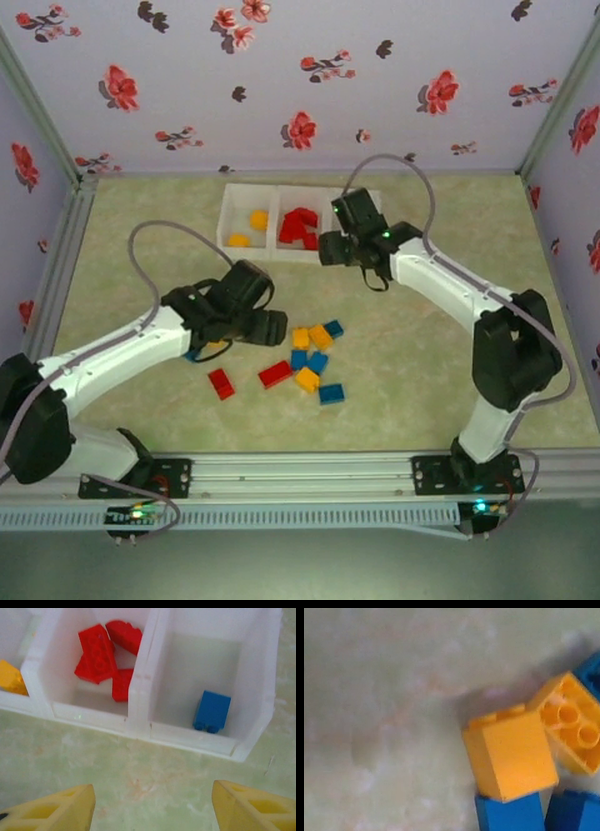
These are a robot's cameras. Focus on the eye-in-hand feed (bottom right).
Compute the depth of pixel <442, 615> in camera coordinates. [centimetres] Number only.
22.0

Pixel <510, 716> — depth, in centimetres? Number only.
19.5

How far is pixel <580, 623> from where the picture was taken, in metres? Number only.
0.245

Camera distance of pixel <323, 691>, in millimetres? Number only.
197

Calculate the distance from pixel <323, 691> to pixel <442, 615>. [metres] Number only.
0.081

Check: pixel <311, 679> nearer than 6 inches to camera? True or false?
false

